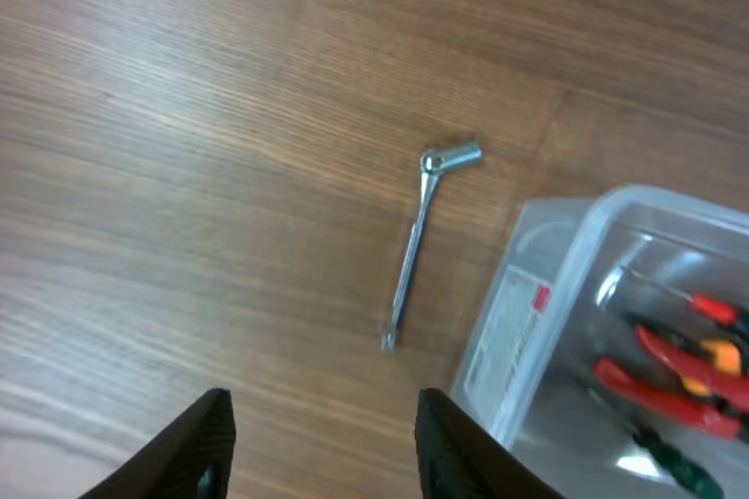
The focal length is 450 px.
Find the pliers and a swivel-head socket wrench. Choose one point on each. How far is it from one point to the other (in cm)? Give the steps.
Pliers: at (731, 409), depth ≈ 28.4 cm
Swivel-head socket wrench: at (441, 160), depth ≈ 26.6 cm
Difference in the image plane ≈ 24.5 cm
Depth difference = 28.4 - 26.6 = 1.8 cm
Total distance = √(difference in the image plane² + depth difference²) = √(24.5² + 1.8²) = 24.6 cm
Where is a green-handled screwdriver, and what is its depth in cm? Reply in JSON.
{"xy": [691, 476], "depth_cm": 29.5}
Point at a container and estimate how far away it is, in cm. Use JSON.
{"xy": [648, 229], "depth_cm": 28.4}
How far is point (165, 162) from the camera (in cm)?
27.8
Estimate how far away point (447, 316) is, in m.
0.295
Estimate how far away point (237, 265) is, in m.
0.289
